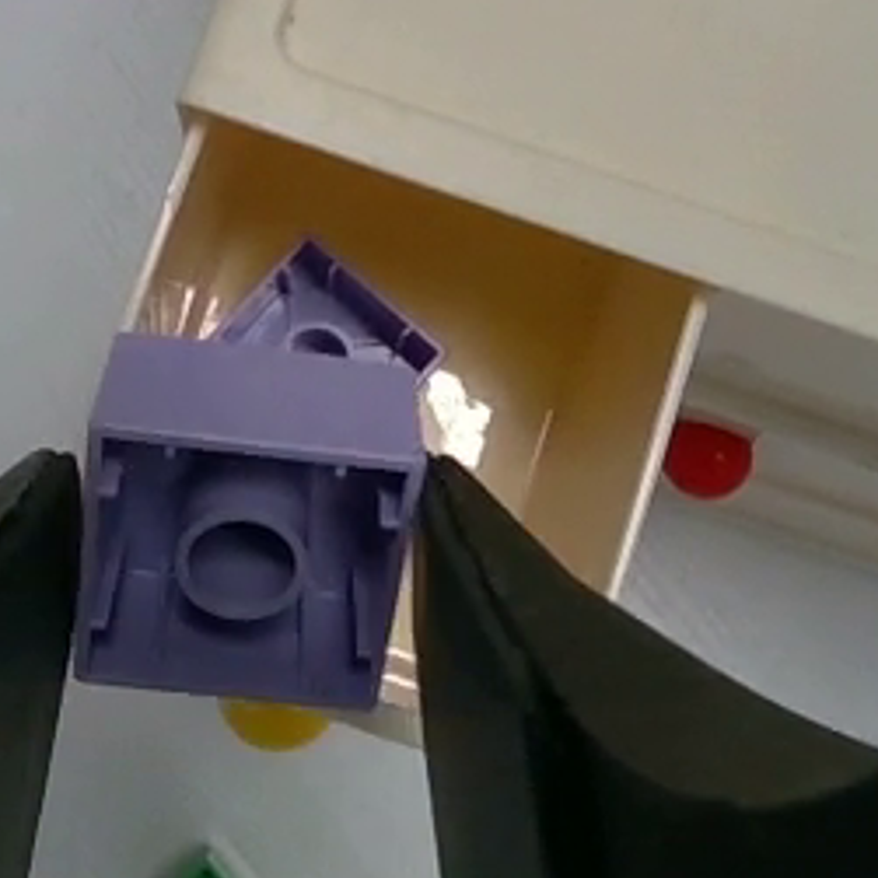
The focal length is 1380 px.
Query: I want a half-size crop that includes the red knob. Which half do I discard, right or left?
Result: left
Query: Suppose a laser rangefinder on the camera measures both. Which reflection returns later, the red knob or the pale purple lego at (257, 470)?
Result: the red knob
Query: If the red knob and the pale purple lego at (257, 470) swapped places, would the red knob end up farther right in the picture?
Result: no
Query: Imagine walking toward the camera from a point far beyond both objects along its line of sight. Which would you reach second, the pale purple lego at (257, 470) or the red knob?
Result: the pale purple lego
